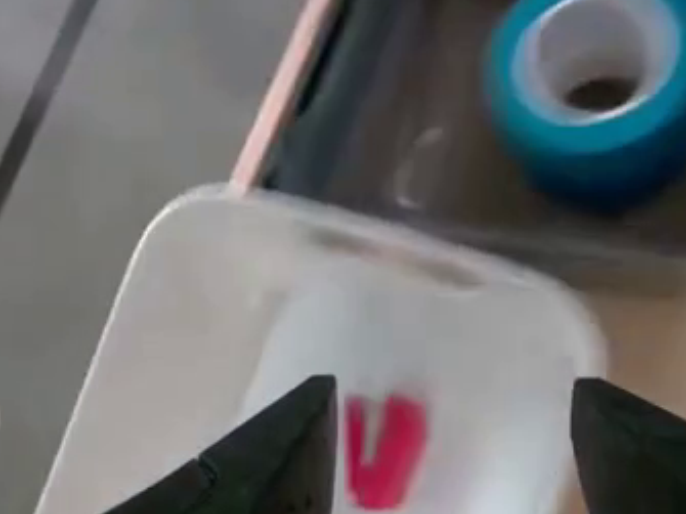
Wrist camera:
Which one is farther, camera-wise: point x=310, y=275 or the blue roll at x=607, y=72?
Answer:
Point x=310, y=275.
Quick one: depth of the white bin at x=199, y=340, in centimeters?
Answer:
23.2 cm.
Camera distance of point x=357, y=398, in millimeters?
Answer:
247 mm.
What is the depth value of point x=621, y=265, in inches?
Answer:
8.8 in.
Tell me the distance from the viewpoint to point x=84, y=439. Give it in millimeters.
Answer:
198 mm.
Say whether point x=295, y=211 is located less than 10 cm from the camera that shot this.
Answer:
No.
